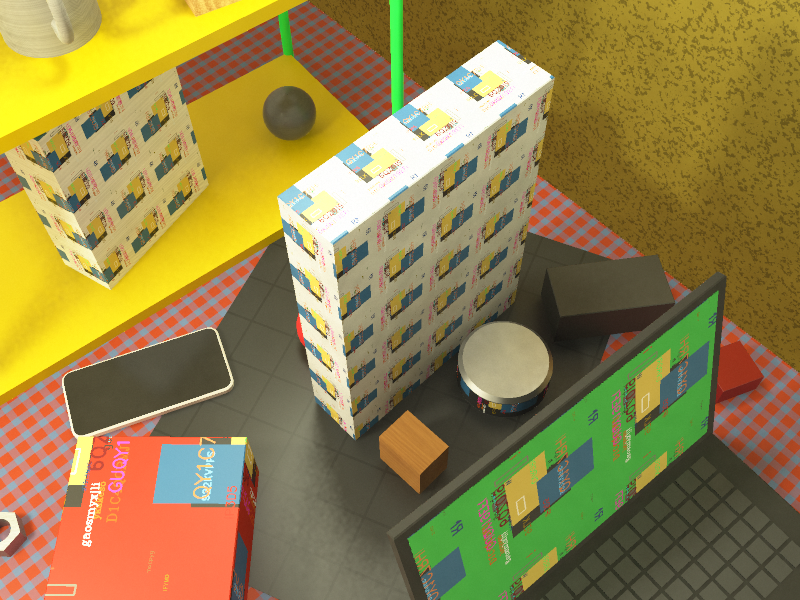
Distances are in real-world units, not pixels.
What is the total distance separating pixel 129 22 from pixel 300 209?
242mm

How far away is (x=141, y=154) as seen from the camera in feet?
2.75

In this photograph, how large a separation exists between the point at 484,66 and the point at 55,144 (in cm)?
34.5

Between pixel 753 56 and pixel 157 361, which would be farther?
pixel 753 56

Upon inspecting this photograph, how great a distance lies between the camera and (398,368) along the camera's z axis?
0.78 metres

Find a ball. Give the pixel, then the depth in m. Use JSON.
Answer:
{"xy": [289, 113], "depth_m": 0.950}

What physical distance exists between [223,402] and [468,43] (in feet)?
2.28

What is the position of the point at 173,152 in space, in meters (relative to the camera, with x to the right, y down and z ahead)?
(-0.215, -0.140, 0.880)

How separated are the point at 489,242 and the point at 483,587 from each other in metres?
0.27

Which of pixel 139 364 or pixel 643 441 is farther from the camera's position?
pixel 139 364

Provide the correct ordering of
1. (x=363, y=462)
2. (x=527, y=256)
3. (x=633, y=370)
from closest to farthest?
(x=633, y=370) → (x=363, y=462) → (x=527, y=256)

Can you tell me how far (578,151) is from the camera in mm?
1258

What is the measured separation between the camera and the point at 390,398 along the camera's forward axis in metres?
0.82

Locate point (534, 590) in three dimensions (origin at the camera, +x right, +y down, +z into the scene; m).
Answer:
(0.107, 0.231, 0.737)

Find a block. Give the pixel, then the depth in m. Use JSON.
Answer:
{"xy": [413, 451], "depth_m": 0.766}

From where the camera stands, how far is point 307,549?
2.519ft

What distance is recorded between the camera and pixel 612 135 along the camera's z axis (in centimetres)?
118.5

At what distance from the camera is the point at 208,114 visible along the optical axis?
1.02 m

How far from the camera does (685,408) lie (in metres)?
0.75
